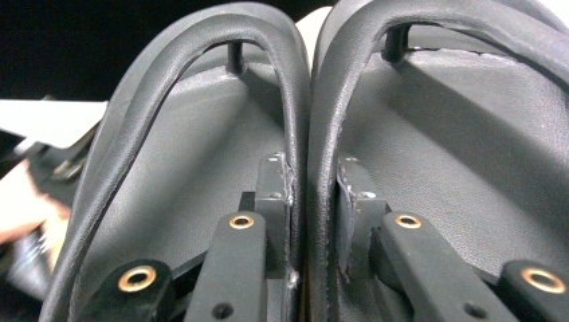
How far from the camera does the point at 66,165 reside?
0.282m

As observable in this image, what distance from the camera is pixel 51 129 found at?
267 mm

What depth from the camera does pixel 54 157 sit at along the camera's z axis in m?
0.279

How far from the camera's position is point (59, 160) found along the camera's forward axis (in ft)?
0.919

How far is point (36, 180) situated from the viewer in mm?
276
